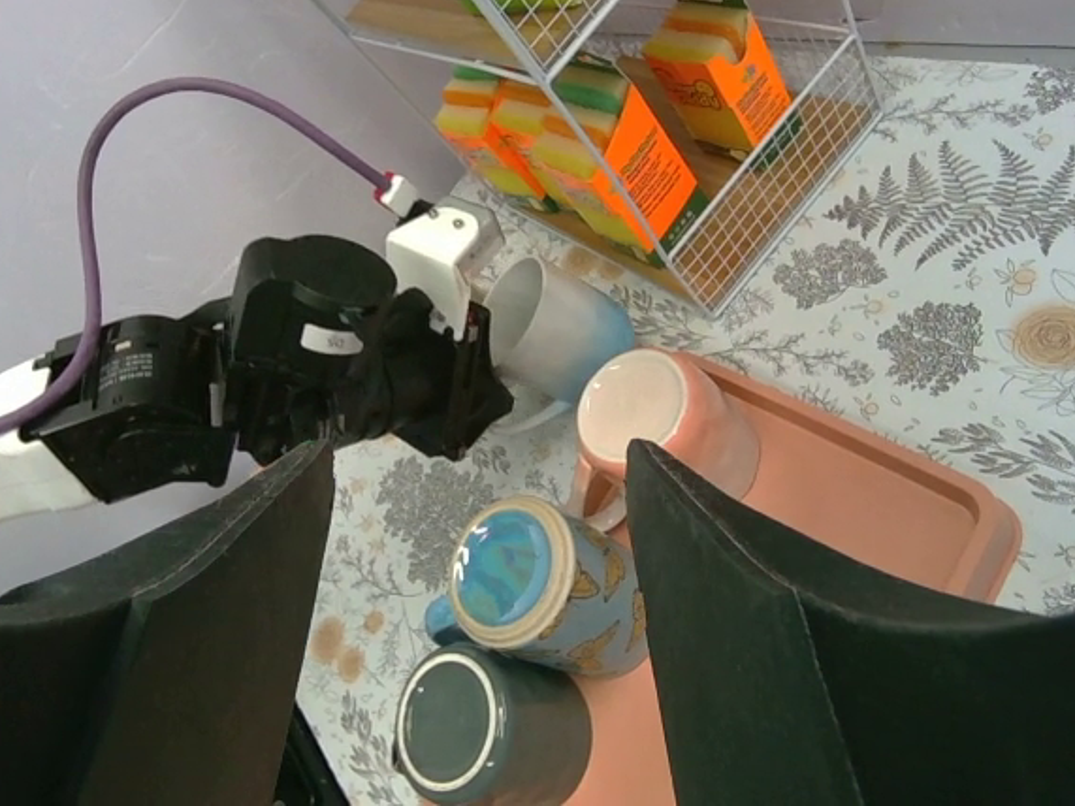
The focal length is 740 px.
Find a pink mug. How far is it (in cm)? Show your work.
Position in the image: (654, 392)
Edge pixels: (579, 450), (740, 411)
Size in pixels = sqrt((740 - 579)**2 + (450 - 411)**2) = 166 px
True size ~ 9.9 cm
Depth = focal length * true size / size in pixels = 740 * 9.9 / 166 = 44.1 cm
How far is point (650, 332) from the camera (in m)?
0.581
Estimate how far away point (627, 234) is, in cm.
55.9
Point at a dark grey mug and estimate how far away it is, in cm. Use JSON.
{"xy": [494, 729], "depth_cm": 39.2}
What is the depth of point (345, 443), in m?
0.398
